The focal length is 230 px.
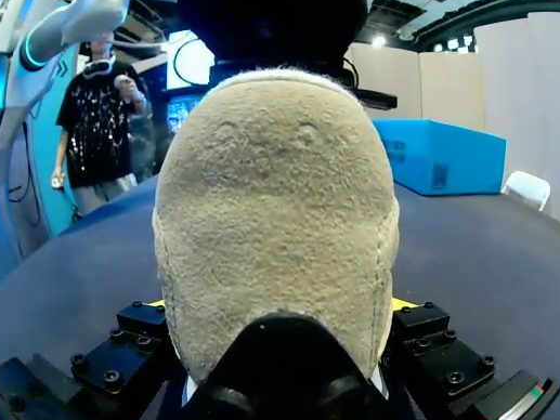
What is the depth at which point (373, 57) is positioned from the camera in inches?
74.41

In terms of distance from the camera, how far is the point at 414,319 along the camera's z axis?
0.064 metres

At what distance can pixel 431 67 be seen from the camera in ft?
5.596

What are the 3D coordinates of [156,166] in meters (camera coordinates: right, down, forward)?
(-1.277, -0.452, 2.082)

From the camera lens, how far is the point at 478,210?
283 mm

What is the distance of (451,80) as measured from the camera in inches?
60.65

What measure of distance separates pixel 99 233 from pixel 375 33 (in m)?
4.097

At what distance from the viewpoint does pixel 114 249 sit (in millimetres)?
213

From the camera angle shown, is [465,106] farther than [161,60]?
No

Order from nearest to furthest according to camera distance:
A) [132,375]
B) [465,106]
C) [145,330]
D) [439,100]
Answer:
[132,375] → [145,330] → [465,106] → [439,100]

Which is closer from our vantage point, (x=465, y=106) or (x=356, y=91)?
(x=356, y=91)

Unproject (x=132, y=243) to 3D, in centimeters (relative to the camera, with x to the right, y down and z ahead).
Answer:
(-17.6, 3.9, 23.0)

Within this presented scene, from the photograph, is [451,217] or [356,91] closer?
[356,91]

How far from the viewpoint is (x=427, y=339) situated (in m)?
0.056

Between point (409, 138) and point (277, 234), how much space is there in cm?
44.6

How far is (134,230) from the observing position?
0.264 m

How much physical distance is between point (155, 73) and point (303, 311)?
262.0 centimetres

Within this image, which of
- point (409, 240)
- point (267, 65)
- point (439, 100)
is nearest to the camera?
point (267, 65)

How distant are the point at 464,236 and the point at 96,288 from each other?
397 mm

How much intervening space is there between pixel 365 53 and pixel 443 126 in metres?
2.259

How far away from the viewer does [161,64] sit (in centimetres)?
178.1

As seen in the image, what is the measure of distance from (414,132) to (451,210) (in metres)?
0.168

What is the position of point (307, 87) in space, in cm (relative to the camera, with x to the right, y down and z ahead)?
(0.7, -3.0, 5.0)
